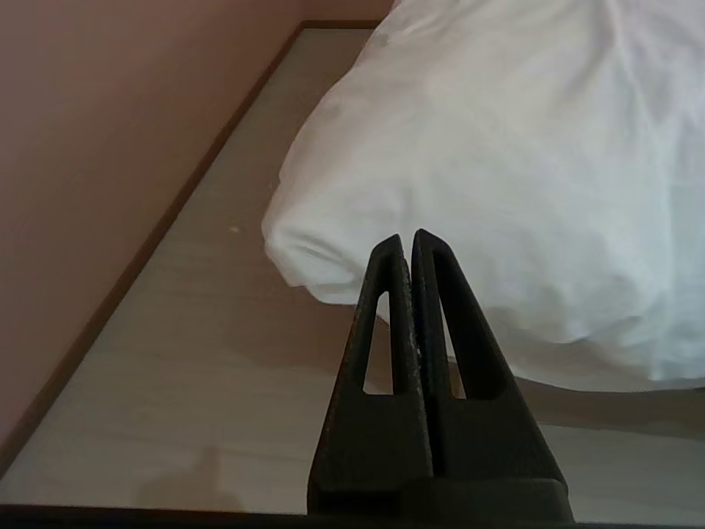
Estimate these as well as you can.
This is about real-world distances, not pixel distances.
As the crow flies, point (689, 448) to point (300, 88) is 179.8 cm.
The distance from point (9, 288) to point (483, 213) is 91.4 cm.
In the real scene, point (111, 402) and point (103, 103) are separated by 68.8 cm, point to point.
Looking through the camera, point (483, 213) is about 47.8 cm away.
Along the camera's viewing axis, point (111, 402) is 102.8 cm out.
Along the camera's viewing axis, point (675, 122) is 51.0 cm out.
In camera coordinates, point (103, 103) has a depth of 113.8 cm.
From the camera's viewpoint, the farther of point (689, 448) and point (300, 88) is point (300, 88).
